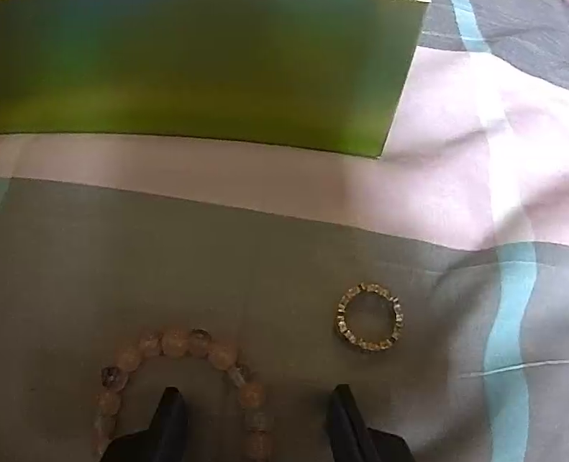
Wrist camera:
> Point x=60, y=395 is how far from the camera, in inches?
Point x=60, y=395 sits about 4.5in away.
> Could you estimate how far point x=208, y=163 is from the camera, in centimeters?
Depth: 16.3cm.
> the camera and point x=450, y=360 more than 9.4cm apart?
yes
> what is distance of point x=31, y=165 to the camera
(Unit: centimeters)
Roughly 16.0cm from the viewpoint.
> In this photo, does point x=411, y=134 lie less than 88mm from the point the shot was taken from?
no
